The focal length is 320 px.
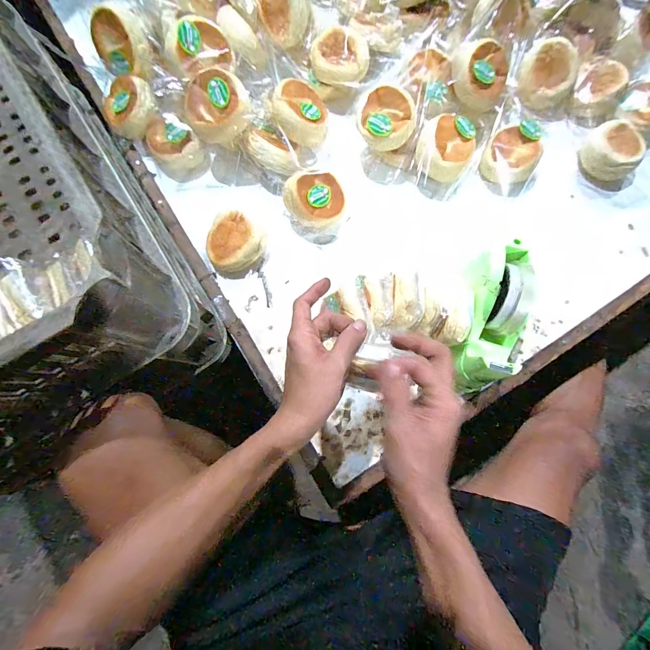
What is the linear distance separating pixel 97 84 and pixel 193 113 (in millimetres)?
259

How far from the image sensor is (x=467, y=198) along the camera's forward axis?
0.544 metres

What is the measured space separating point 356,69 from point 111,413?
608 millimetres

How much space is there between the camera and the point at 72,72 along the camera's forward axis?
556 millimetres

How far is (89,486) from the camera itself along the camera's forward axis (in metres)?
0.314

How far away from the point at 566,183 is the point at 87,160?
0.702m

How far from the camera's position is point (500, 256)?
41.5 cm

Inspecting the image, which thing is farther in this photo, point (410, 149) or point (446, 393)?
point (410, 149)

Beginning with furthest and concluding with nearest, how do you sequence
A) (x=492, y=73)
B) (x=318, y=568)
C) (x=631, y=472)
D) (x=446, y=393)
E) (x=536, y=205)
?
(x=631, y=472) → (x=536, y=205) → (x=492, y=73) → (x=318, y=568) → (x=446, y=393)

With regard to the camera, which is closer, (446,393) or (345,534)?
(446,393)

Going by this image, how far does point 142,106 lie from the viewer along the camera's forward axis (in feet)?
1.676

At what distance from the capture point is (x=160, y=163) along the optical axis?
0.522 meters

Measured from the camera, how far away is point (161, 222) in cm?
51.6

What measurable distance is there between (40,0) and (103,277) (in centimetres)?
74.9

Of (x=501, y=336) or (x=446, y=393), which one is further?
(x=501, y=336)

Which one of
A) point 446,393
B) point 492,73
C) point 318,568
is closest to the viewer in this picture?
point 446,393

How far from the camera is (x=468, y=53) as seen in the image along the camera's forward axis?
48.3 cm

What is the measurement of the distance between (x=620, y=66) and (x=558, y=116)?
0.377 feet

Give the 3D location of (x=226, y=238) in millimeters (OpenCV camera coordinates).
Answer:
(-145, -127, 479)

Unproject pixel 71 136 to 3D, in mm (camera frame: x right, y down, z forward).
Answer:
(-276, -205, 353)

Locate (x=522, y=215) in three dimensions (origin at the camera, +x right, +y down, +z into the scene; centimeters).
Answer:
(32.8, -18.2, 53.8)

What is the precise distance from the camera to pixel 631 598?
0.628 m

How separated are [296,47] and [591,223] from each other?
574 millimetres
